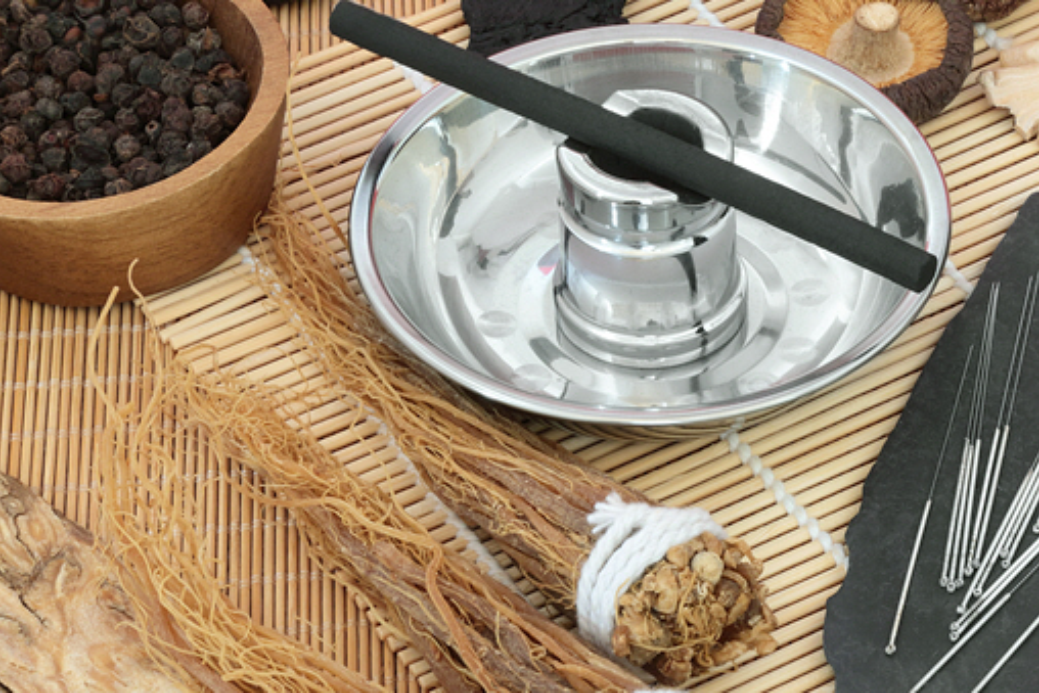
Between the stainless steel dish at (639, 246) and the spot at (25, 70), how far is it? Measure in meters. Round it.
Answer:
0.15 m
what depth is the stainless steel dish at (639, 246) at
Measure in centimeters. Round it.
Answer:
55 cm
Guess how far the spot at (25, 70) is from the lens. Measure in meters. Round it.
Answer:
0.60 m
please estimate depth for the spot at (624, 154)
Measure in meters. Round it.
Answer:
0.53 m
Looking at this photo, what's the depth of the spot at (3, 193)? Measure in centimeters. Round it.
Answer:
57 cm
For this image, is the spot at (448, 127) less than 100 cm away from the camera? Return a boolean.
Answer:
true
